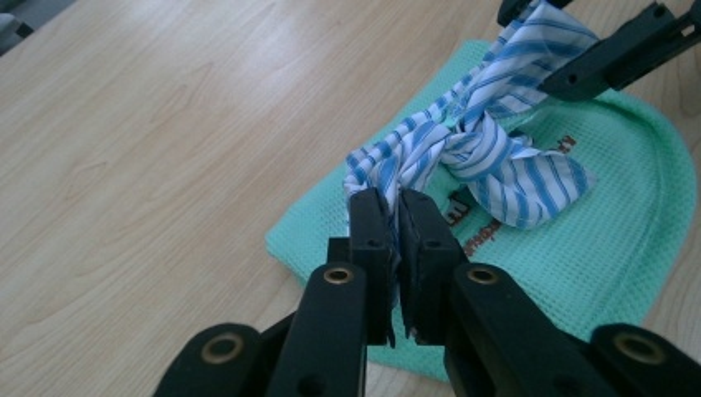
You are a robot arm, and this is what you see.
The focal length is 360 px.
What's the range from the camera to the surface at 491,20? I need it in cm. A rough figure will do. About 23 centimeters.
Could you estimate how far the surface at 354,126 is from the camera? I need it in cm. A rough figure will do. About 21 centimeters.
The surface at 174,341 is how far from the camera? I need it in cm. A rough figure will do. About 17 centimeters.
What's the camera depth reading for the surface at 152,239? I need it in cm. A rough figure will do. About 19 centimeters.
